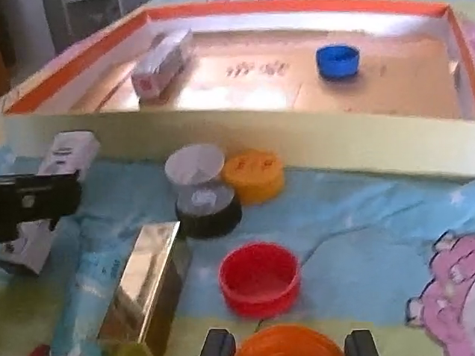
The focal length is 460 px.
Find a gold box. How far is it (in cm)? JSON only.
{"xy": [134, 333], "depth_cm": 14.4}
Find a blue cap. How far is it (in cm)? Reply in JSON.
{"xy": [337, 61], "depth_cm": 29.5}
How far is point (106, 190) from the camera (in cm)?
23.5
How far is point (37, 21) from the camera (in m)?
2.364
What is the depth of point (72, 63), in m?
0.324
